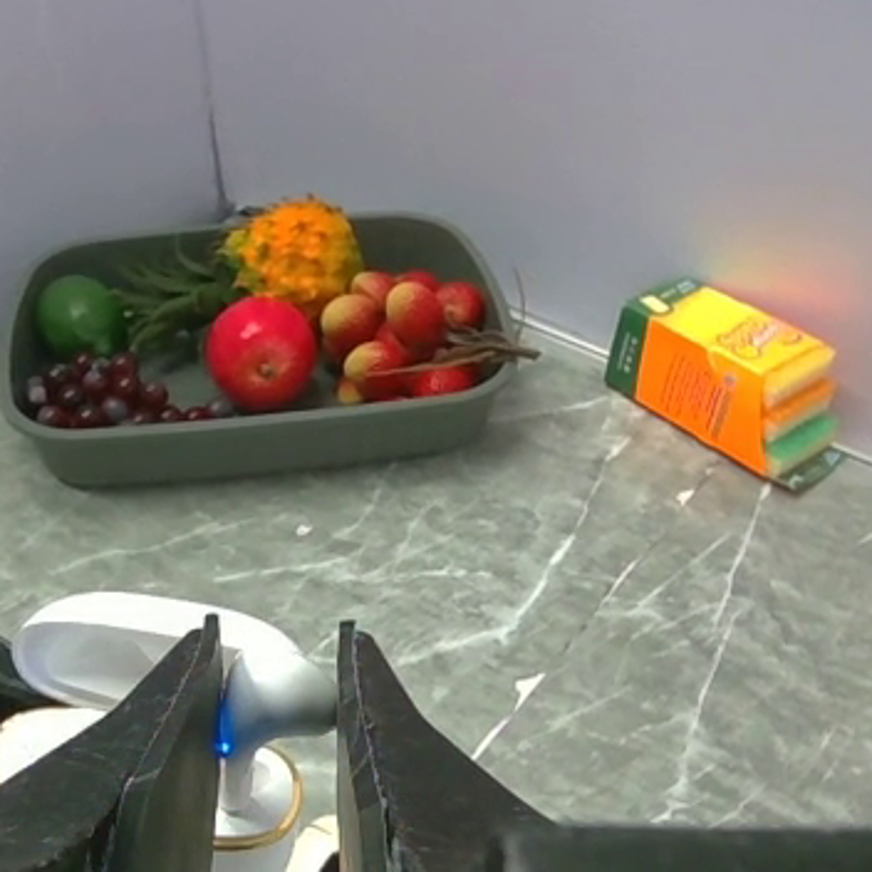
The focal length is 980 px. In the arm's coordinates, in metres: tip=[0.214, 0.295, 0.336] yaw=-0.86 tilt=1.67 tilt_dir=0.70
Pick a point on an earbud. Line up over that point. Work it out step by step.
Earbud: at (281, 694)
Spot straight below the gripper: (277, 655)
Offset right in the image ≈ 0.001 m
Offset up in the image ≈ -0.009 m
Image right, in the arm's axes = (cos(yaw), sin(yaw)) = (cos(-0.86), sin(-0.86)) = (0.652, -0.758)
Image up, in the arm's axes = (-sin(yaw), cos(yaw)) = (0.758, 0.652)
Move = offset right · image right + offset up · image up = 0.001 · (0.652, -0.758) + (-0.009) · (0.758, 0.652) = (-0.006, -0.007) m
Goal = tip + move = (0.214, 0.295) + (-0.006, -0.007) = (0.208, 0.288) m
Length of the move = √((-0.006)² + (-0.007)²) = 0.009 m
Lined up to begin with (within 0.02 m)? 0.009 < 0.02, so yes
